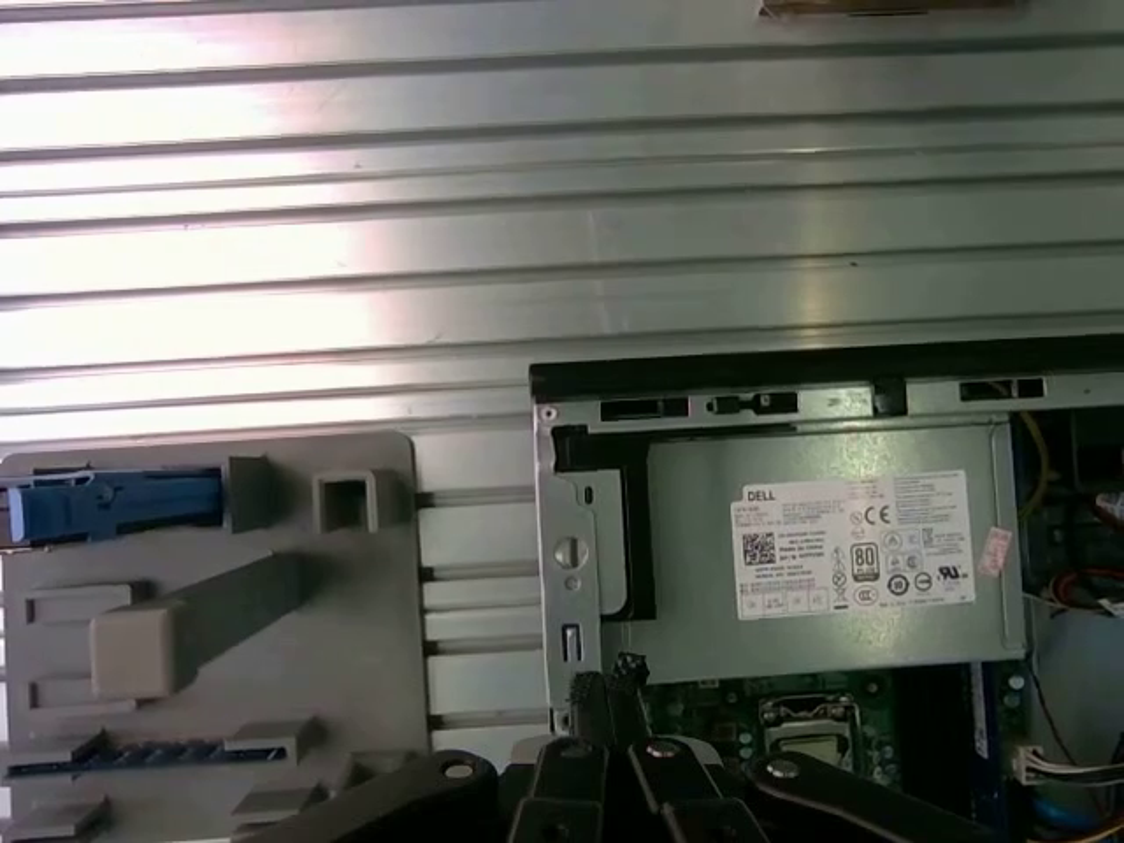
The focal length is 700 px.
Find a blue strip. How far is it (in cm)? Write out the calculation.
Location: (106, 506)
Edge pixels: (113, 471), (118, 534)
Apparent span = √((118 − 113)² + (534 − 471)²) = 63 px
Physical span ≈ 2.3 cm
Depth = focal length × physical span ÷ apparent span = 700 × 2.3 ÷ 63 = 25.6 cm
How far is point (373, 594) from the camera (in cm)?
36.5
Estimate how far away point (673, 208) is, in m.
0.380
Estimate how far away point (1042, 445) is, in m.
0.307
